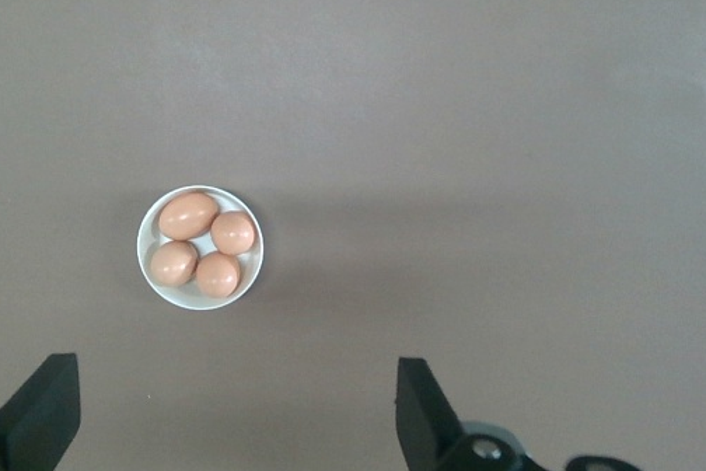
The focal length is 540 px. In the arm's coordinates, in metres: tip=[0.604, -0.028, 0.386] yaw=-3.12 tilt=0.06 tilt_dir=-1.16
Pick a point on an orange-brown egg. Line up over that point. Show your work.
Orange-brown egg: pixel (234, 226)
Going straight down, the gripper lands at: (273, 207)
Offset right in the picture ≈ -0.035 m
Offset up in the picture ≈ -0.011 m
Picture right, in the arm's axes = (cos(yaw), sin(yaw)) = (cos(-3.12), sin(-3.12)) = (-1.000, -0.022)
Picture up, in the arm's axes = (-sin(yaw), cos(yaw)) = (0.022, -1.000)
Move = offset right × picture right + offset up × picture up = -0.035 × (-1.000, -0.022) + (-0.011) × (0.022, -1.000) = (0.035, 0.012) m
Target = tip + move = (0.604, -0.028) + (0.035, 0.012) = (0.639, -0.016) m
Distance to move = √(0.035² + 0.012²) = 0.037 m
Lined up already (within 0.02 m)? 0.037 ≥ 0.02, so no
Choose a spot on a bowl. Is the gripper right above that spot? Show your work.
Bowl: pixel (187, 296)
Going straight down, the gripper lands at: (273, 207)
Offset right in the picture ≈ -0.084 m
Offset up in the picture ≈ -0.079 m
Picture right, in the arm's axes = (cos(yaw), sin(yaw)) = (cos(-3.12), sin(-3.12)) = (-1.000, -0.022)
Picture up, in the arm's axes = (-sin(yaw), cos(yaw)) = (0.022, -1.000)
Move = offset right × picture right + offset up × picture up = -0.084 × (-1.000, -0.022) + (-0.079) × (0.022, -1.000) = (0.082, 0.081) m
Target = tip + move = (0.604, -0.028) + (0.082, 0.081) = (0.686, 0.053) m
Distance to move = √(0.082² + 0.081²) = 0.115 m
Lined up (within 0.02 m)? 0.115 ≥ 0.02, so no
